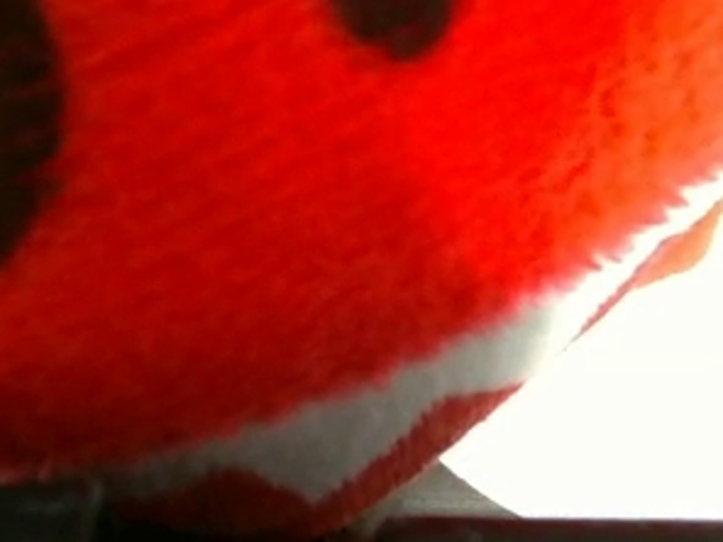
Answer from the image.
- The point at <284, 62> and the point at <665, 291>: how much farther off is the second one? No need to be exact.
- 23 cm
- dist the point at <94, 531> to the point at <150, 30>? No need to be exact.
- 2 cm
- Estimate the distance between the camera and the point at <150, 30>. No need to be exact.
- 4 cm
- The point at <230, 3> — depth? No need to be exact.
- 5 cm
- Depth of the point at <94, 531> from the viewer? No need to be exact.
- 4 cm
- please estimate depth for the point at <382, 57>
No need to be exact.
- 5 cm
